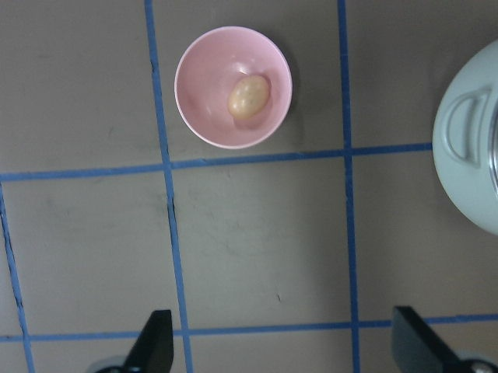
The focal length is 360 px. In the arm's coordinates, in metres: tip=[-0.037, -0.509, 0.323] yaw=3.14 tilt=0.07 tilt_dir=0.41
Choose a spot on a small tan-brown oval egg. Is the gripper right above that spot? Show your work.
Small tan-brown oval egg: pixel (247, 99)
Going straight down, the gripper lands at: (275, 198)
Gap right in the image ≈ -0.032 m
Gap up in the image ≈ 0.126 m
Image right, in the arm's axes = (cos(yaw), sin(yaw)) = (cos(3.14), sin(3.14)) = (-1.000, 0.002)
Image up, in the arm's axes = (-sin(yaw), cos(yaw)) = (-0.002, -1.000)
Move = gap right × image right + gap up × image up = -0.032 × (-1.000, 0.002) + 0.126 × (-0.002, -1.000) = (0.032, -0.126) m
Goal = tip + move = (-0.037, -0.509) + (0.032, -0.126) = (-0.005, -0.635) m
Distance to move = √(0.032² + (-0.126)²) = 0.130 m
Lined up (within 0.02 m)? 0.130 ≥ 0.02, so no
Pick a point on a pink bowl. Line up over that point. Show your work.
Pink bowl: pixel (230, 54)
Going straight down, the gripper lands at: (275, 198)
Gap right in the image ≈ -0.053 m
Gap up in the image ≈ 0.181 m
Image right, in the arm's axes = (cos(yaw), sin(yaw)) = (cos(3.14), sin(3.14)) = (-1.000, 0.002)
Image up, in the arm's axes = (-sin(yaw), cos(yaw)) = (-0.002, -1.000)
Move = gap right × image right + gap up × image up = -0.053 × (-1.000, 0.002) + 0.181 × (-0.002, -1.000) = (0.053, -0.181) m
Goal = tip + move = (-0.037, -0.509) + (0.053, -0.181) = (0.016, -0.690) m
Distance to move = √(0.053² + (-0.181)²) = 0.189 m
Lined up before the move (within 0.02 m)? 0.189 ≥ 0.02, so no
